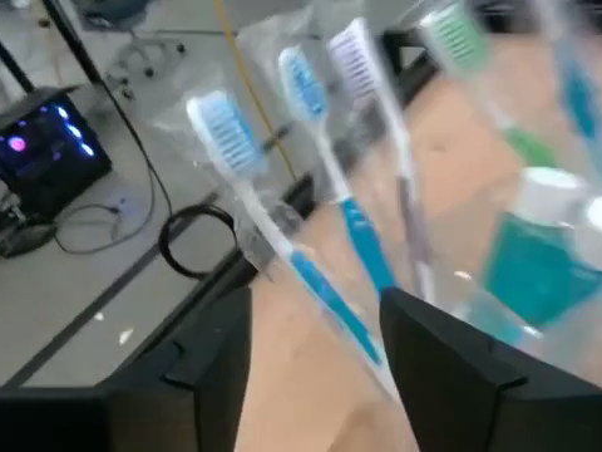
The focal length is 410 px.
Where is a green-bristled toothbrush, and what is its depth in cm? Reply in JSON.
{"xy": [453, 37], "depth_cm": 16.4}
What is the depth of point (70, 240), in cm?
187.9
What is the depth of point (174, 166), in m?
2.09
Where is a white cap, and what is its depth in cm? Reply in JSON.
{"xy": [551, 188], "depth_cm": 16.5}
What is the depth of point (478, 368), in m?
0.06
